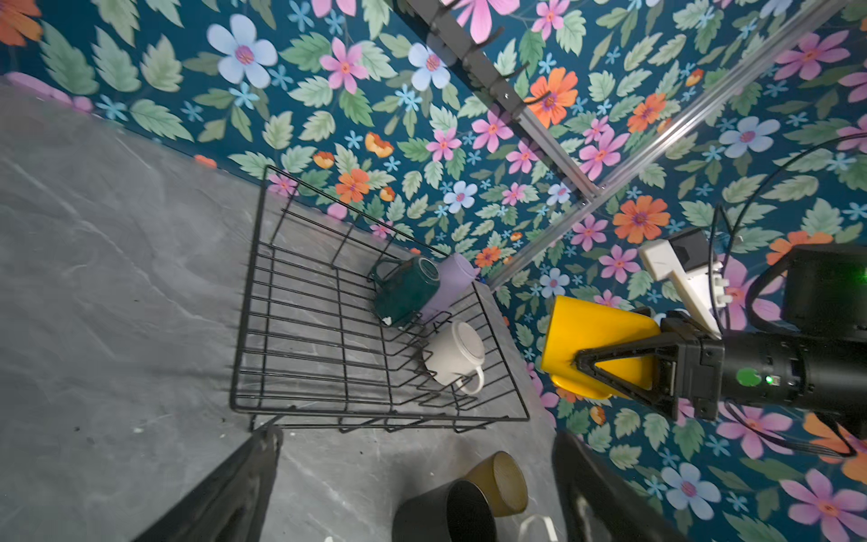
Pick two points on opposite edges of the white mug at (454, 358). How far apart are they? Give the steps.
Physical size ≈ 9.4 cm
Edges: (429, 358), (484, 358)
Size in pixels = 484 - 429 = 55 px
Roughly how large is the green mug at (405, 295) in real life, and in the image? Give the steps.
Physical size ≈ 10.4 cm
Edges: (404, 261), (407, 323)
Size in pixels = √((407 - 404)² + (323 - 261)²) = 62 px
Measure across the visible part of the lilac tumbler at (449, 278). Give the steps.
Physical size ≈ 13.4 cm
Edges: (420, 314), (466, 259)
Size in pixels = √((466 - 420)² + (314 - 259)²) = 72 px
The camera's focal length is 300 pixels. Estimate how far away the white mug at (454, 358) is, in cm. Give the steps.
Distance from the camera = focal length × physical size / size in pixels = 300 × 9.4 / 55 = 51.3 cm
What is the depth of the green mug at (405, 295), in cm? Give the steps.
Distance from the camera = focal length × physical size / size in pixels = 300 × 10.4 / 62 = 50.3 cm
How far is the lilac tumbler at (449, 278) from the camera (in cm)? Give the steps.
Distance from the camera = focal length × physical size / size in pixels = 300 × 13.4 / 72 = 55.8 cm
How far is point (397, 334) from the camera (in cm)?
58.3
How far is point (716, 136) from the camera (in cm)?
70.5
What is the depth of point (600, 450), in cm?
73.3
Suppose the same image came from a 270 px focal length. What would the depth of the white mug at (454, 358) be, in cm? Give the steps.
Distance from the camera = focal length × physical size / size in pixels = 270 × 9.4 / 55 = 46.1 cm
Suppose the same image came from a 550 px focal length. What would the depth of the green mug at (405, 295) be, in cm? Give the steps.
Distance from the camera = focal length × physical size / size in pixels = 550 × 10.4 / 62 = 92.3 cm
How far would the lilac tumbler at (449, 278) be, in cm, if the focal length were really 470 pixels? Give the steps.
Distance from the camera = focal length × physical size / size in pixels = 470 × 13.4 / 72 = 87.5 cm
